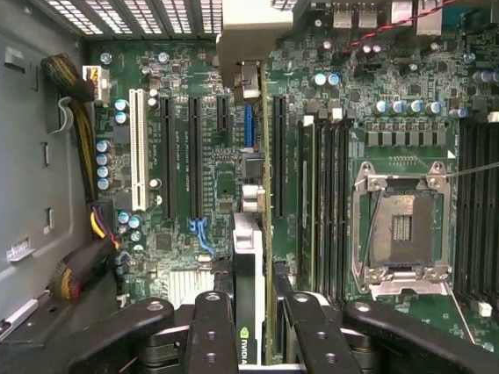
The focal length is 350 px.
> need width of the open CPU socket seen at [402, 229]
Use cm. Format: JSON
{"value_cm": 7.8}
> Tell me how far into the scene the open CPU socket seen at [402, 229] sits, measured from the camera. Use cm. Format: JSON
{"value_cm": 26.4}
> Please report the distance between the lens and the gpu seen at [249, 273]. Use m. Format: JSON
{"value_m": 0.133}
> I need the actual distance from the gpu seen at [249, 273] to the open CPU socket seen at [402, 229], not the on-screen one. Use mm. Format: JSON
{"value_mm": 181}
